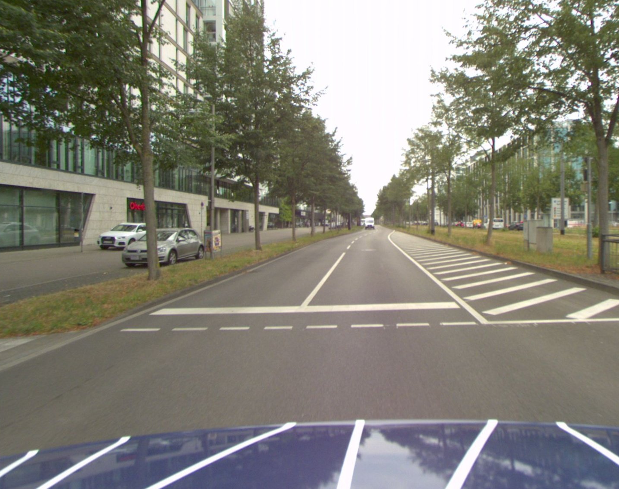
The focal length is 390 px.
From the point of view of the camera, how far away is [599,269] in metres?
9.20

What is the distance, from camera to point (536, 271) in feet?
34.1

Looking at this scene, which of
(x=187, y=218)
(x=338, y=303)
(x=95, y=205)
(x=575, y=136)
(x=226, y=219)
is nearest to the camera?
(x=338, y=303)

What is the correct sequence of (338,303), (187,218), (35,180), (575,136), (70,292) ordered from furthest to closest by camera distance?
1. (187,218)
2. (35,180)
3. (70,292)
4. (575,136)
5. (338,303)

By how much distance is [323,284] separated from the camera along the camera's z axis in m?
10.9

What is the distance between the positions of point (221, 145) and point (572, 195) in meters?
54.9

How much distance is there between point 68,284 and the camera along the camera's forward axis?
12.6 meters

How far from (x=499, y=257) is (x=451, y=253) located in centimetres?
330

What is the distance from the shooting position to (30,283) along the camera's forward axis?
42.9ft

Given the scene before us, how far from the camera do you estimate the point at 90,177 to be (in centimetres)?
2841

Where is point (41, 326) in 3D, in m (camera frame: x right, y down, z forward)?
(-4.37, 1.34, 7.27)

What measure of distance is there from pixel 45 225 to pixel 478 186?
174 ft

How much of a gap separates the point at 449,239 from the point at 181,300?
19.7 meters

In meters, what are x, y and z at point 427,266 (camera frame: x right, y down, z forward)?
(4.13, 0.76, 13.00)

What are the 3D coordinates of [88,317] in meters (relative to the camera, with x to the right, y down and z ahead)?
(-3.85, 1.28, 7.69)

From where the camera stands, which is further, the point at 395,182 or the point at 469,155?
the point at 395,182

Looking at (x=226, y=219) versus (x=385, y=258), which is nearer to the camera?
(x=385, y=258)

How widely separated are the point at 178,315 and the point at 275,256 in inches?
428

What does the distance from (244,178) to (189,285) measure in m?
12.5

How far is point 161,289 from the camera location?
32.9 ft

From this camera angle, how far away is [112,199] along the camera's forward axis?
30.8 m

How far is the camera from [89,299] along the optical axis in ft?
30.5

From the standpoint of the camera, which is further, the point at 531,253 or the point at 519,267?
the point at 531,253
